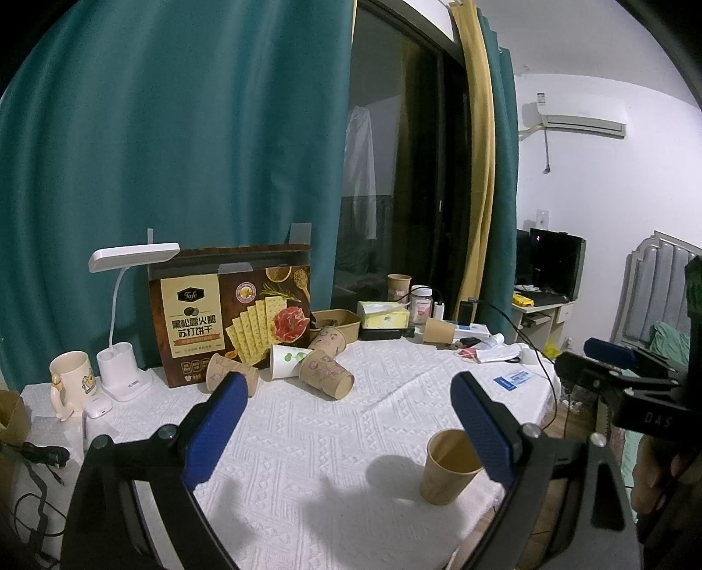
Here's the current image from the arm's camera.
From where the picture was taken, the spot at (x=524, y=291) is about 54.9 inches away.
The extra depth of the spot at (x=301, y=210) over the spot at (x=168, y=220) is 6.7 inches.
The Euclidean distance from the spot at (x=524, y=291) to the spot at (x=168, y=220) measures 68.4 inches.
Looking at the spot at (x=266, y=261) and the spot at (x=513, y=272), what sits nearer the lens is the spot at (x=266, y=261).
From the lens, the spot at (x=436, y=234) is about 48.9 inches away.
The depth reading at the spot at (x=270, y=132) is 20.8 inches.
